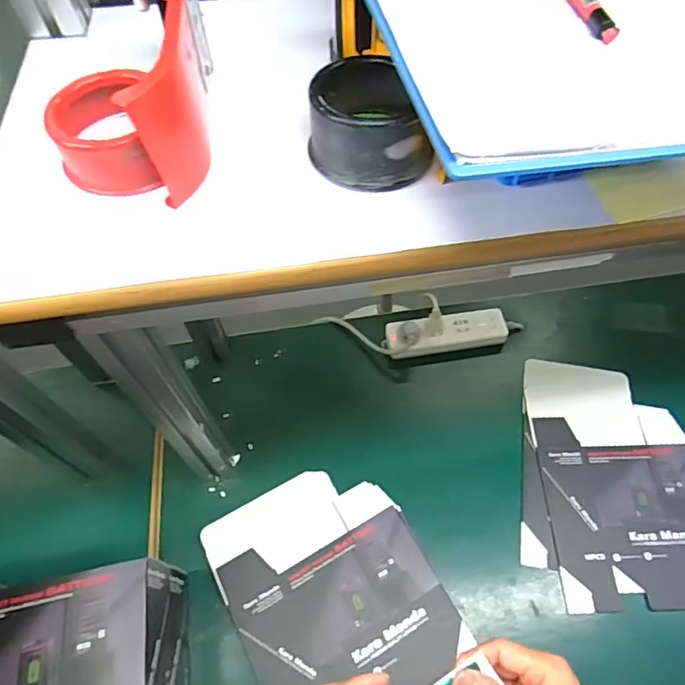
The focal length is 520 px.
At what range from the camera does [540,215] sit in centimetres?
29.5

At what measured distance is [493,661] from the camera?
0.38m

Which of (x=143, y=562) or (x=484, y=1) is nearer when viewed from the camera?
(x=484, y=1)

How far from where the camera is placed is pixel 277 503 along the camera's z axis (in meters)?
0.69

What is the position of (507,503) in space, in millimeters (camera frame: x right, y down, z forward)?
(220, 213, 683)

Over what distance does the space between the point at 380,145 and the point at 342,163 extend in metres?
0.03

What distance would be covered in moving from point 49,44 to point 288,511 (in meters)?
0.54

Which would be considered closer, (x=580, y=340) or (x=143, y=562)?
(x=143, y=562)

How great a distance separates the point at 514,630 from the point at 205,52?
0.66m

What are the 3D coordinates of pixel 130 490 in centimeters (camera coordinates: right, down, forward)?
(-27.6, 19.3, 71.8)

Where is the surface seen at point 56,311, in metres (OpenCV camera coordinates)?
(-0.148, -0.017, 0.285)

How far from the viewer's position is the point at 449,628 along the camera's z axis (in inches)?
23.46

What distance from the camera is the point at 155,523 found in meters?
0.70

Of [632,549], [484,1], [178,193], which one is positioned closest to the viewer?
[178,193]

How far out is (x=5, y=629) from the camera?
0.52 metres

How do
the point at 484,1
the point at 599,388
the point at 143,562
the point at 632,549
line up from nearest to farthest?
the point at 484,1 < the point at 143,562 < the point at 632,549 < the point at 599,388

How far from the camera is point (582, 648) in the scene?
0.59 meters

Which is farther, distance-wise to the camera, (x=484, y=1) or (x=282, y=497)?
(x=282, y=497)

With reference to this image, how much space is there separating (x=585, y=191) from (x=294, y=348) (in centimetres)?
57.8

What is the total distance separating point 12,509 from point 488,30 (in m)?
0.83

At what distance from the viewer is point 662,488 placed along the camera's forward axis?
675mm

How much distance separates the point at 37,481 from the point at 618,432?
0.81 m

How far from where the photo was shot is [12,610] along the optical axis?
52.5 centimetres
